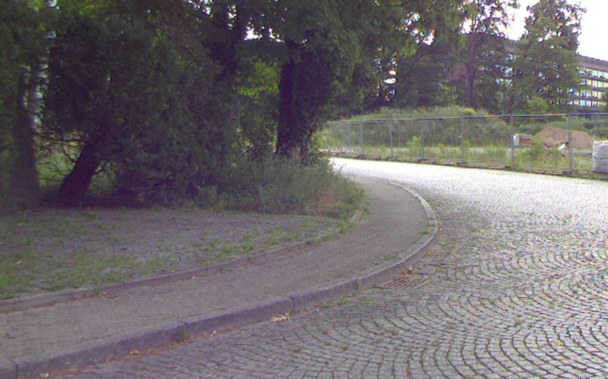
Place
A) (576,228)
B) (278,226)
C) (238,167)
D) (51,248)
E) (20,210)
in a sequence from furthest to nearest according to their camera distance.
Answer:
(238,167), (20,210), (576,228), (278,226), (51,248)

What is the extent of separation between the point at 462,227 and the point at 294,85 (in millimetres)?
8875

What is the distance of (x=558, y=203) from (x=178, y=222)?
768 cm

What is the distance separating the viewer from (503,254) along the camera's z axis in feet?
29.2

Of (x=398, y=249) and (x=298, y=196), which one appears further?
(x=298, y=196)

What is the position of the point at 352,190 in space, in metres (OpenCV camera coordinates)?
(1.05, 0.03, 14.91)

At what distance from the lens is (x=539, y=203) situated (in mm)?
14154

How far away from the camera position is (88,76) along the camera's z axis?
39.5 feet

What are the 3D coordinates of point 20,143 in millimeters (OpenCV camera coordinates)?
(-4704, -779, 12617)

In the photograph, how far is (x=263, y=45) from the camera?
16.1m

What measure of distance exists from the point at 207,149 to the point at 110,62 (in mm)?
2638

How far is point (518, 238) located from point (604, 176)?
12206 millimetres

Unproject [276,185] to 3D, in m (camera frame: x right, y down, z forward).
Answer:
(-0.47, -0.08, 13.29)

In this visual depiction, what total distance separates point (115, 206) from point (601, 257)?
763cm

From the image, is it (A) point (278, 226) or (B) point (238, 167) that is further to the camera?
(B) point (238, 167)

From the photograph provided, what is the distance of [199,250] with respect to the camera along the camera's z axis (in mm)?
8226

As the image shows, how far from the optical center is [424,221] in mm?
11401

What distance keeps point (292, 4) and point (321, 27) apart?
0.86 metres

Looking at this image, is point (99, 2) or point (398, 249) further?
point (99, 2)

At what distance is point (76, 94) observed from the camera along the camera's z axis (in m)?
13.0

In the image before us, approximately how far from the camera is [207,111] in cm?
1450

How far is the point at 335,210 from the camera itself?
1200cm

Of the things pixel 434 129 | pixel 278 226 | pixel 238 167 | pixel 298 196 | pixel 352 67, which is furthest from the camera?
pixel 434 129
